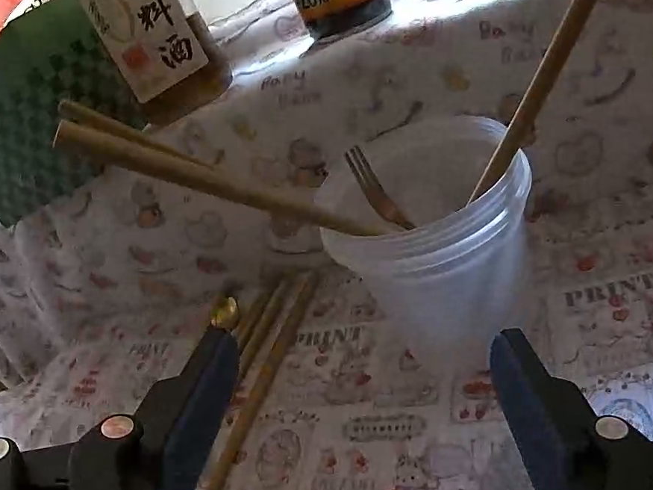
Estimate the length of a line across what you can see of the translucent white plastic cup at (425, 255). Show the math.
Real size ≈ 12.7 cm
Edge pixels: (425, 364), (427, 120)
Apparent size = √((427 − 425)² + (364 − 120)²) = 244 px
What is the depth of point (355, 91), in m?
0.259
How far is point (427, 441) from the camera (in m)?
0.201
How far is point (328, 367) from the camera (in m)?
0.266
